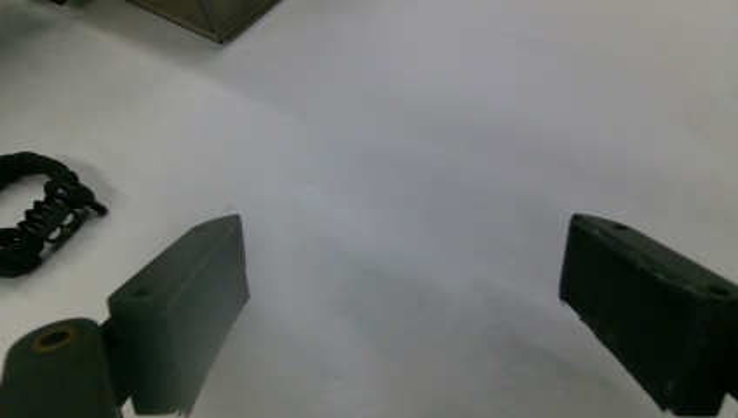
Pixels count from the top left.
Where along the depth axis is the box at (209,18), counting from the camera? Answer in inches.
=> 7.0 inches
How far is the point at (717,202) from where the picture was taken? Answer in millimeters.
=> 138 millimeters
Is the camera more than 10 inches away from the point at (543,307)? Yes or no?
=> No
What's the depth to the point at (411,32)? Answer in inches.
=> 7.5 inches
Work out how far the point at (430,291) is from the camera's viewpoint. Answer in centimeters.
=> 12.8 centimeters
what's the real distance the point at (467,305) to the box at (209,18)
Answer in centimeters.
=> 17.2 centimeters
